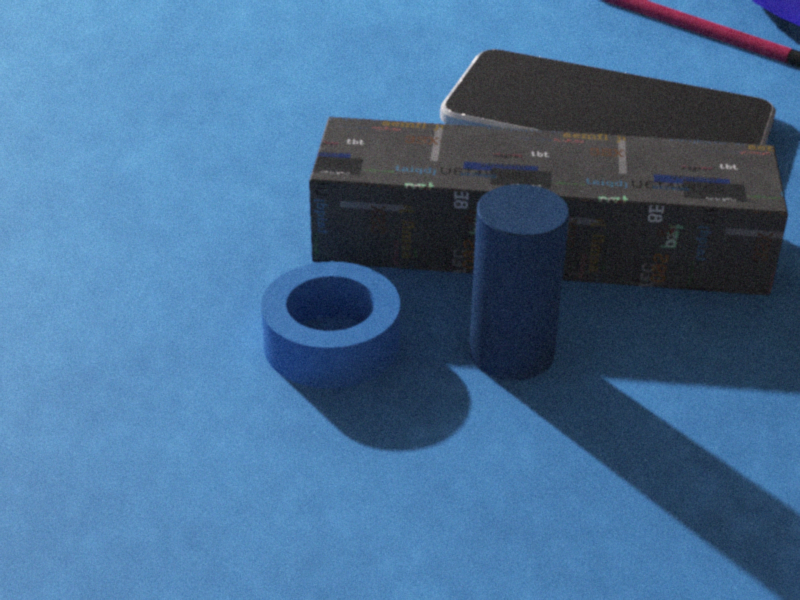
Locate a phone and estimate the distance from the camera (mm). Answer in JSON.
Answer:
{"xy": [599, 102], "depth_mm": 622}

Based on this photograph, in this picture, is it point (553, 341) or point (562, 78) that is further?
point (562, 78)

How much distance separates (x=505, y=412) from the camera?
468 mm

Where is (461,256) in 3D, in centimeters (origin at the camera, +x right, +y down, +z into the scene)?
(2.4, -1.7, 52.5)

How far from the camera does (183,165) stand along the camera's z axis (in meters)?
0.591

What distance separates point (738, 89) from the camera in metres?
0.650

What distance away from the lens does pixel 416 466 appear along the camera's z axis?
1.466 ft

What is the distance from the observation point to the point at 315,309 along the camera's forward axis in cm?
50.5

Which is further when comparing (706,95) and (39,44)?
(39,44)

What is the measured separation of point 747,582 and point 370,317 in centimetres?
15.7

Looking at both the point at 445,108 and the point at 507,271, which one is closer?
the point at 507,271

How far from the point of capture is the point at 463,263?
52.7cm

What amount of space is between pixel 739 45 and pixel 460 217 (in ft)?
0.799

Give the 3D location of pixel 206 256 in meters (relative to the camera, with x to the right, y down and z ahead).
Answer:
(-0.077, -0.017, 0.538)

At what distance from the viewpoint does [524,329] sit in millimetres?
466

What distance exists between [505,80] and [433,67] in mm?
44

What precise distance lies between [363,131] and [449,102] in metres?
0.092

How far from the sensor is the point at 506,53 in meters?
0.659
